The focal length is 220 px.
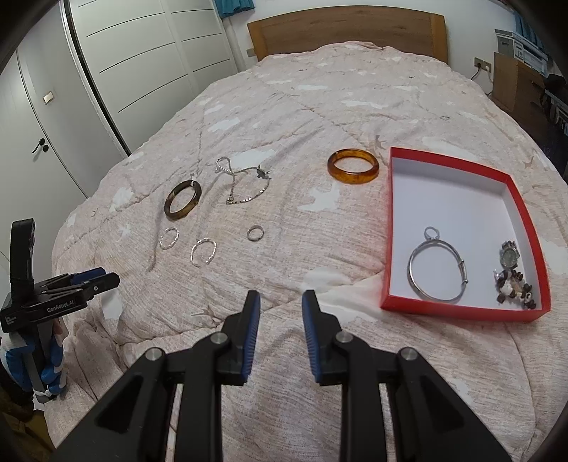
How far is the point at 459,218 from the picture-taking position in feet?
0.654

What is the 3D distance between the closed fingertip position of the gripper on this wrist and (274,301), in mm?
73

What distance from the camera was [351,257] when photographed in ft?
0.677

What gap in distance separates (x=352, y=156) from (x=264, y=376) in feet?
1.002

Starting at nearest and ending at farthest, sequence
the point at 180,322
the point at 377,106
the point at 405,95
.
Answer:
the point at 180,322, the point at 377,106, the point at 405,95

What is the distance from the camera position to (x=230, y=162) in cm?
36.8

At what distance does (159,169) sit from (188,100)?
1.197 metres

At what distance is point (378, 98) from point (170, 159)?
1.887 ft

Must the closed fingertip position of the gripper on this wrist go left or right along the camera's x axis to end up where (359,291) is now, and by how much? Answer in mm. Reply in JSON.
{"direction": "right", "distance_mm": 69}

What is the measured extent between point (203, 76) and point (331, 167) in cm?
165.9

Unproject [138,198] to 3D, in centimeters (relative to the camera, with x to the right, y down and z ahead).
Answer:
(-30.8, -8.9, 39.1)

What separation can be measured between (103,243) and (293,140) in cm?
43.2

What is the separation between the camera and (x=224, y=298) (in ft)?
0.704

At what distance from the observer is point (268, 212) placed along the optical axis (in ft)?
0.882

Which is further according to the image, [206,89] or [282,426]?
[206,89]

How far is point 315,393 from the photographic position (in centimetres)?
13.8

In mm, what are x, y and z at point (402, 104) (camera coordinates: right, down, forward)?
(322, -360, 433)

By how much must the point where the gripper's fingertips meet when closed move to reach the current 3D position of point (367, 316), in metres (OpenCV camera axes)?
(0.071, 0.028, 0.036)

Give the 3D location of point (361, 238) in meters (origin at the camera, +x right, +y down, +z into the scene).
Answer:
(0.083, -0.001, 0.216)

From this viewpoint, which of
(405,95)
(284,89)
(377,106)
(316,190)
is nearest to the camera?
(316,190)

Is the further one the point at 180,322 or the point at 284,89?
the point at 284,89

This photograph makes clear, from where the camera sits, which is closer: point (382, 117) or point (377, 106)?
point (382, 117)

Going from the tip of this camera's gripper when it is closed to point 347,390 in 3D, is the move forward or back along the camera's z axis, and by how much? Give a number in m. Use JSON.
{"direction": "back", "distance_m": 0.074}

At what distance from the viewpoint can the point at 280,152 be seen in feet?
1.114

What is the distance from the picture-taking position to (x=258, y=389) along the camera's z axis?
146mm

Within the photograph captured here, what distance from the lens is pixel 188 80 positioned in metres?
1.154

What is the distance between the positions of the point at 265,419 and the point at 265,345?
2.61 inches
